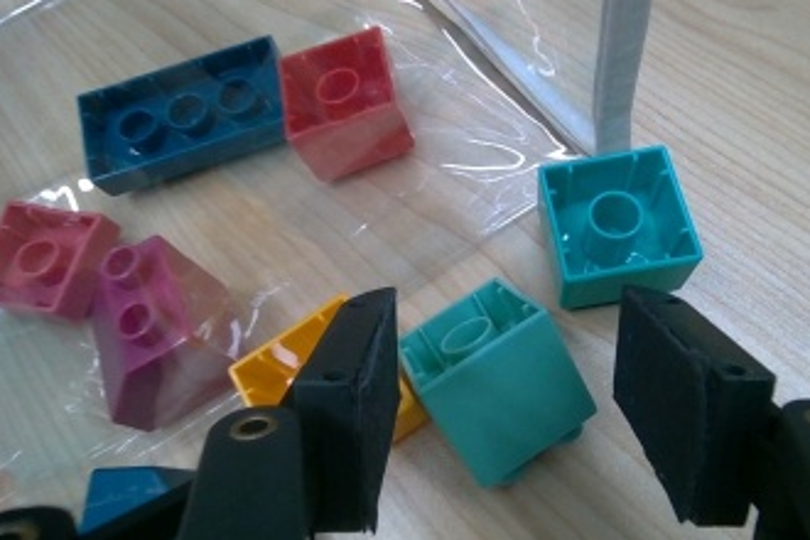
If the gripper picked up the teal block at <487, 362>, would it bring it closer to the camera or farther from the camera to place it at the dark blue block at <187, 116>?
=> farther
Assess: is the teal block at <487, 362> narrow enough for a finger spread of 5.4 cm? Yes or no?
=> Yes.
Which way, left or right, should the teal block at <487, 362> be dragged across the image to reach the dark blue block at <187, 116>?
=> left
